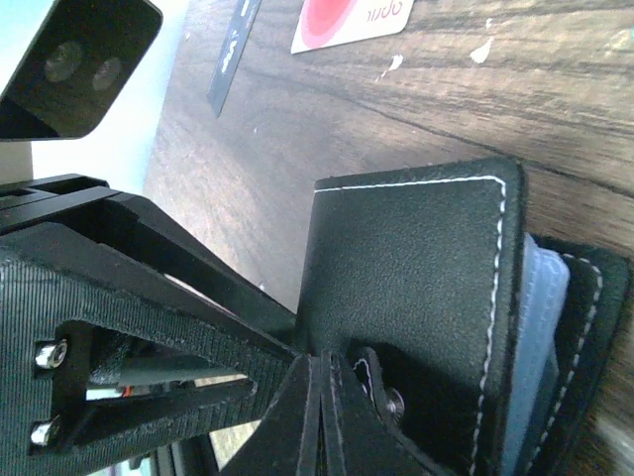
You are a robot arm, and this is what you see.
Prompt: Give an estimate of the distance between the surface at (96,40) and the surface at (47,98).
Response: 0.9 in.

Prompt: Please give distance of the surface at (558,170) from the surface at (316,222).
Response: 2.7 in.

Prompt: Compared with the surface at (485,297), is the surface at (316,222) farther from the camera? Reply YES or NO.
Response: YES.

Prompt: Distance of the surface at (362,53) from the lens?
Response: 7.5 in.

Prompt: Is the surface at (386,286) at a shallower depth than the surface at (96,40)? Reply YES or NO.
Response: YES.

